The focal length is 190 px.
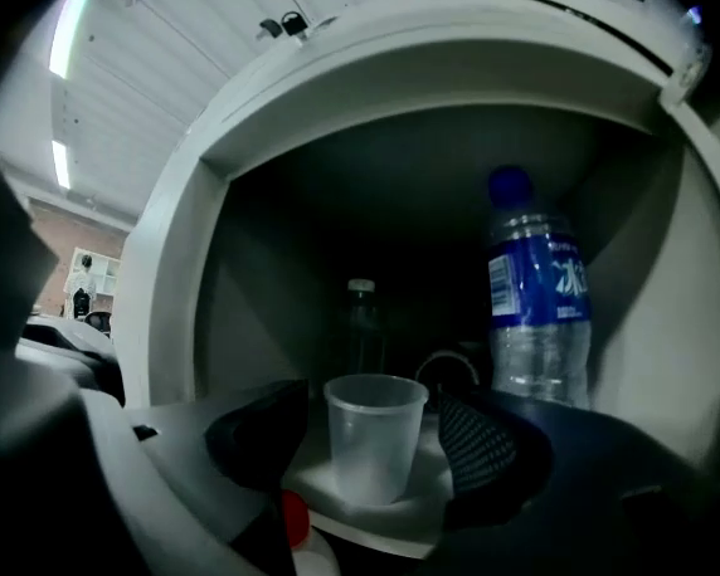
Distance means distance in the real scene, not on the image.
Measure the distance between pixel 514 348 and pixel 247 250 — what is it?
0.185 metres

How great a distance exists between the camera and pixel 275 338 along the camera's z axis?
155mm

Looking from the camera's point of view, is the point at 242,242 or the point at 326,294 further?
the point at 326,294

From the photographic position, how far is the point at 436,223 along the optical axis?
0.576 ft

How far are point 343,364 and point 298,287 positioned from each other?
11.6cm

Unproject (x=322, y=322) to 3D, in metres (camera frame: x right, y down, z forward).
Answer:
(-0.046, 0.042, 0.228)

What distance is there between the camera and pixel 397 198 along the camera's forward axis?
0.155m

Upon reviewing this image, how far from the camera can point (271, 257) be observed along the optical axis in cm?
15.3

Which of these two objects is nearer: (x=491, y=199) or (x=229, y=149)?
(x=229, y=149)

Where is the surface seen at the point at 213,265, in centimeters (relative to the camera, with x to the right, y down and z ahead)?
(-9.2, -1.4, 10.3)

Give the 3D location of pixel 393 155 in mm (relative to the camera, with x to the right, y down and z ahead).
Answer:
(23, -96, 119)

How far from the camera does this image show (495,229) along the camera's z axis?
10.1cm

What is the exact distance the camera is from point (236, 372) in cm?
11.4

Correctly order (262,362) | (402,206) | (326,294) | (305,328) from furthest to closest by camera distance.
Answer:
1. (326,294)
2. (305,328)
3. (402,206)
4. (262,362)

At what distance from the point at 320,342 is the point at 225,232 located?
15.6cm

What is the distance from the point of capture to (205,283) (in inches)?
3.86

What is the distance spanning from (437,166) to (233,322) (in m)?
0.182

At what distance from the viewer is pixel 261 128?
7.3 cm

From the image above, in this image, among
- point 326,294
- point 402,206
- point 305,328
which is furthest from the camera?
point 326,294

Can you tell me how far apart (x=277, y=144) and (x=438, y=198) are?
12.9cm

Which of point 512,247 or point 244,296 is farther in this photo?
point 244,296

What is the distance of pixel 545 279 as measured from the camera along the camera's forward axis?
0.069 m
